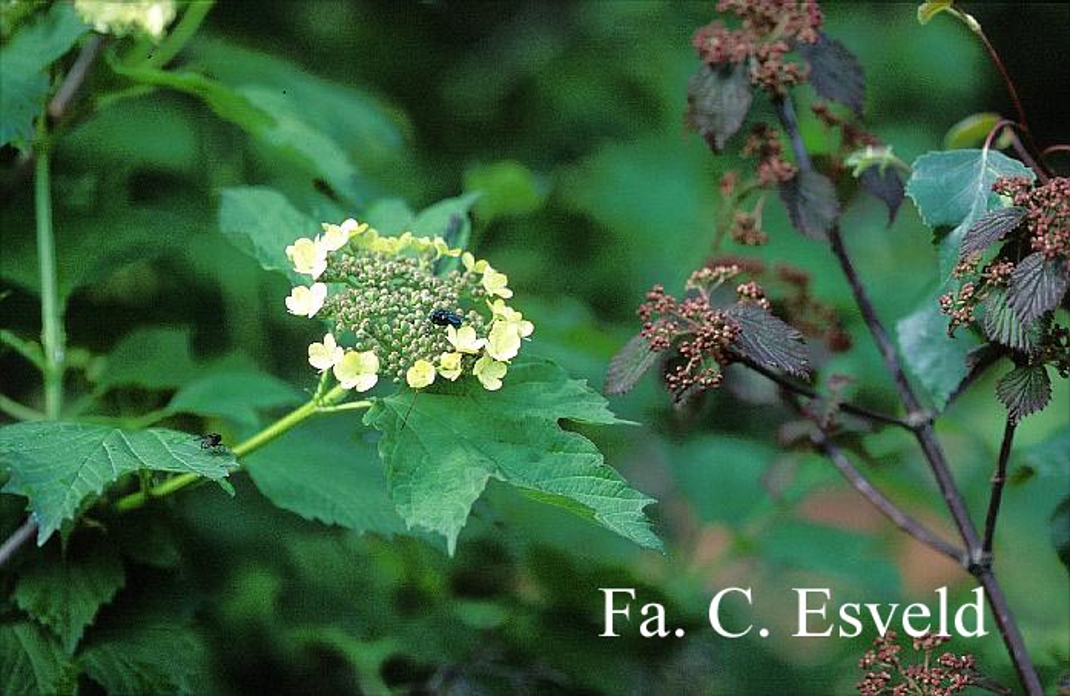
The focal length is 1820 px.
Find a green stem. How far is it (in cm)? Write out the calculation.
Location: (49, 277)
Opposite edges: (40, 117), (56, 418)
Apparent span = √((56 - 40)² + (418 - 117)²) = 301 px
Physical span ≈ 11.2 cm
Distance = focal length × physical span / apparent span = 1820 × 11.2 / 301 = 67.7 cm
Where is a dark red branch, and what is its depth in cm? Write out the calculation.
Location: (998, 486)
Opposite edges: (986, 553), (1010, 420)
Apparent span = √((1010 - 986)² + (553 - 420)²) = 135 px
Physical span ≈ 4.4 cm
Distance = focal length × physical span / apparent span = 1820 × 4.4 / 135 = 59.3 cm
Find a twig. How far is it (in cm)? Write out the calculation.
Location: (875, 493)
Opposite edges: (788, 400), (961, 563)
Apparent span = √((961 - 788)² + (563 - 400)²) = 238 px
Physical span ≈ 8.3 cm
Distance = focal length × physical span / apparent span = 1820 × 8.3 / 238 = 63.5 cm
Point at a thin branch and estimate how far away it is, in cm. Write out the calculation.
Location: (1010, 91)
Opposite edges: (955, 8), (1047, 178)
Apparent span = √((1047 - 955)² + (178 - 8)²) = 193 px
Physical span ≈ 6.5 cm
Distance = focal length × physical span / apparent span = 1820 × 6.5 / 193 = 61.3 cm
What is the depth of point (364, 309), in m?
0.565
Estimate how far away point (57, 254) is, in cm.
69.6
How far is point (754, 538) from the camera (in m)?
0.867
